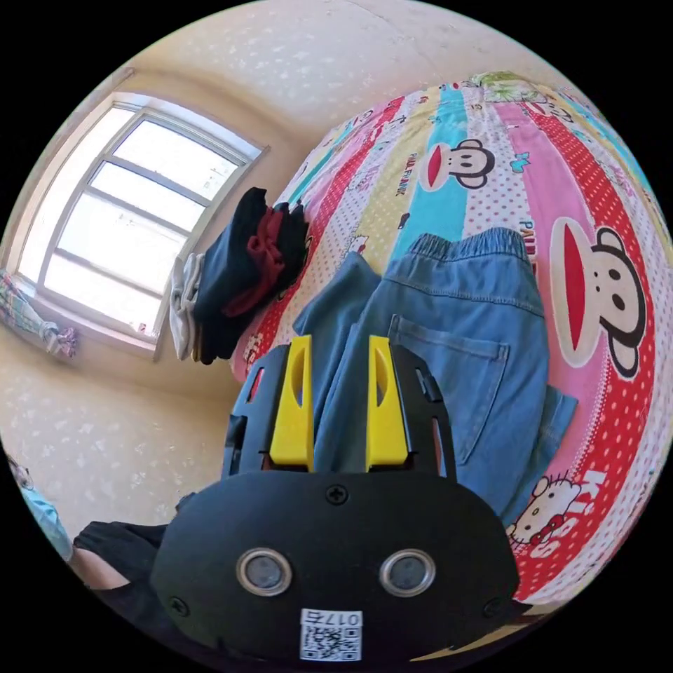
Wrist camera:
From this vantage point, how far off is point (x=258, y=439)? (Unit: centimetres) 6.3 centimetres
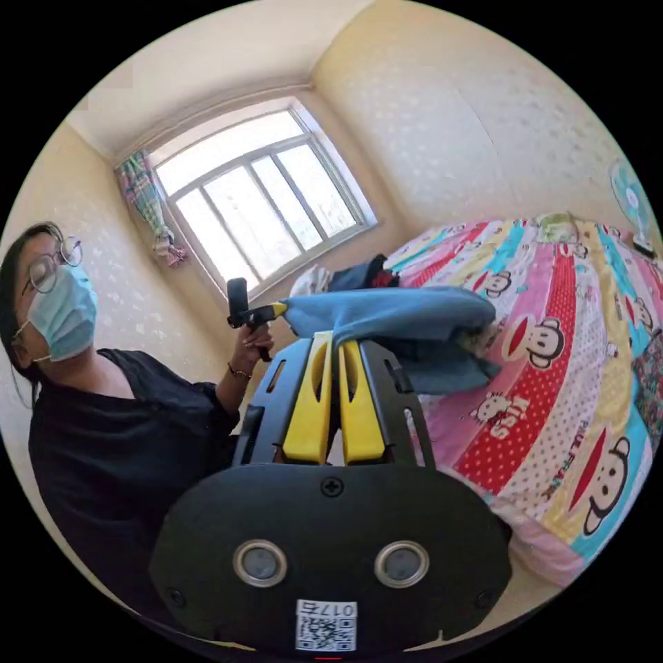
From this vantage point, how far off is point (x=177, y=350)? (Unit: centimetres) 98.8 centimetres
